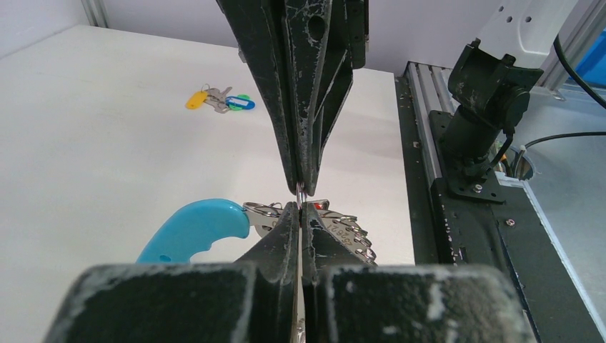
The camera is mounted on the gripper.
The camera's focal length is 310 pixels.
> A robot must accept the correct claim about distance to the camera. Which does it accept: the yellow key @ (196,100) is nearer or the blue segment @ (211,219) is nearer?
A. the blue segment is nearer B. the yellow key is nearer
A
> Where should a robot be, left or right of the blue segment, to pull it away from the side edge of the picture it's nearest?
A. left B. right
B
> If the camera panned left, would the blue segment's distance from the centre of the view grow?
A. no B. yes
A
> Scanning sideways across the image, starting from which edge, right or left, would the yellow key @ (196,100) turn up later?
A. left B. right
B
